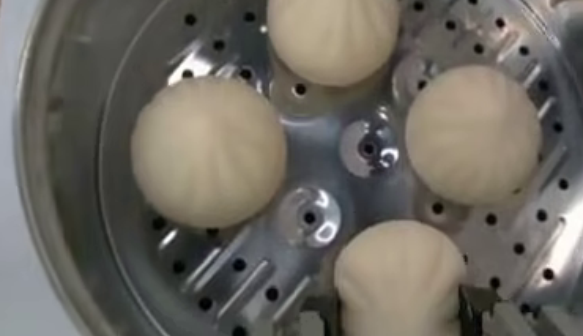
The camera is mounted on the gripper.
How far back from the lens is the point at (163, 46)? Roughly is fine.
About 29 cm.

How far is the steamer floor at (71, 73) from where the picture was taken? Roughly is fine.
About 25 cm.

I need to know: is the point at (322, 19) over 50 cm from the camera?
No.

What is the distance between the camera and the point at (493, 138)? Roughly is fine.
About 24 cm.

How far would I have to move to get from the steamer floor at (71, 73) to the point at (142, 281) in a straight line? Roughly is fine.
About 10 cm.

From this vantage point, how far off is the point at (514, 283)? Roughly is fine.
About 27 cm.

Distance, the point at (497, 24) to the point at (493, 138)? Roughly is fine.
About 9 cm.

